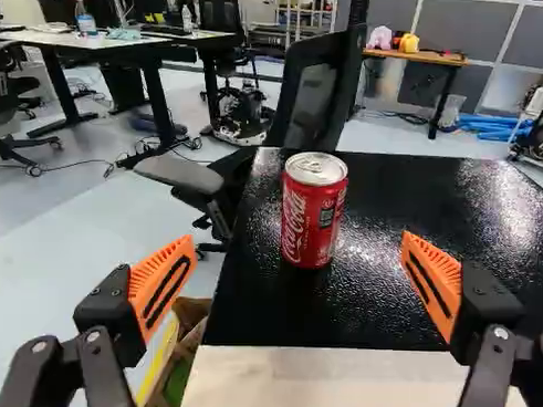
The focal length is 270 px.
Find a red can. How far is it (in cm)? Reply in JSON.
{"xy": [310, 222], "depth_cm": 23.2}
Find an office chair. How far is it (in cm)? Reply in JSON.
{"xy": [314, 95], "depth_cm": 62.2}
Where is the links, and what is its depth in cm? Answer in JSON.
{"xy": [487, 383], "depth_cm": 8.8}
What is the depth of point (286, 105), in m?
0.584
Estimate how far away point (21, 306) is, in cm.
102.9
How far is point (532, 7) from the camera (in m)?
2.213
